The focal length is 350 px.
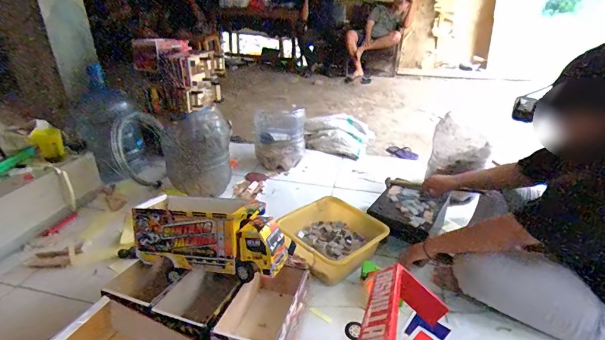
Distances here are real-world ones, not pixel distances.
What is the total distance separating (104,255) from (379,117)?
200.1 centimetres

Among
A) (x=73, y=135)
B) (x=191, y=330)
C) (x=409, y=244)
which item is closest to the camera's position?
(x=191, y=330)

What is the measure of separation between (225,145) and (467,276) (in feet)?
2.93

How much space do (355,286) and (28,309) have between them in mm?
942

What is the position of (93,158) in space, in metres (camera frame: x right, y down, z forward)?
(-0.846, -0.047, 1.402)

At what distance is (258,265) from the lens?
0.77m

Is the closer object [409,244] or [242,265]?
[242,265]

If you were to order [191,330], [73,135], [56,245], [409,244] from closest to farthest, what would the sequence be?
[191,330]
[409,244]
[56,245]
[73,135]

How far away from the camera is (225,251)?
0.76 m

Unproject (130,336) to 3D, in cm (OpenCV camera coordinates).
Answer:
(-36.8, 35.7, 73.9)

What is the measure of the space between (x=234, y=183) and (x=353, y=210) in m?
0.57

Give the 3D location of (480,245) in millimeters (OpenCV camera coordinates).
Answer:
(470, 201, 914)

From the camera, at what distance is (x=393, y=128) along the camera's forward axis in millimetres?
2388

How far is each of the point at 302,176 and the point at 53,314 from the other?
99.8 cm

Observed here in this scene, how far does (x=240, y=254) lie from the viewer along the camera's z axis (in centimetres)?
75.6

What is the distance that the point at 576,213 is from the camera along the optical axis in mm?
773

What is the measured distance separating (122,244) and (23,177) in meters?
0.43

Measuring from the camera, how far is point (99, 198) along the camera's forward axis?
1426mm

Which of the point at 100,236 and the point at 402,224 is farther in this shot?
the point at 100,236

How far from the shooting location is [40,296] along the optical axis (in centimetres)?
101.8

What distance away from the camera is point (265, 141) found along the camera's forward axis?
5.237 ft

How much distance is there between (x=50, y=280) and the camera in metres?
1.04

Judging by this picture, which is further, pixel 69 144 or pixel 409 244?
pixel 69 144
